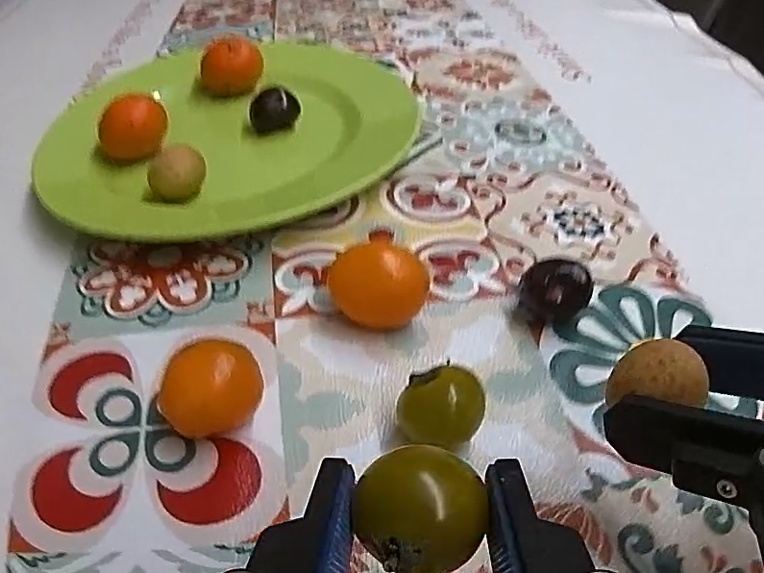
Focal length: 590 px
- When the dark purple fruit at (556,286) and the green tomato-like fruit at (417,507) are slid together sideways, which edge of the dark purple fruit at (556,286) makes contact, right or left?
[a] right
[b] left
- b
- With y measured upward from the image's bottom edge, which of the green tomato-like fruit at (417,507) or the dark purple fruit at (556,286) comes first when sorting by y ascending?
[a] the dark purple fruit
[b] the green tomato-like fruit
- b
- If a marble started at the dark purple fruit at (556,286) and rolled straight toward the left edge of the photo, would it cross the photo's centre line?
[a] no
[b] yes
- b
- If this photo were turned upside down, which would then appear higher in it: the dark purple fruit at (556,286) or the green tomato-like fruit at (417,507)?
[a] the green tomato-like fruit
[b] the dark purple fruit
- a
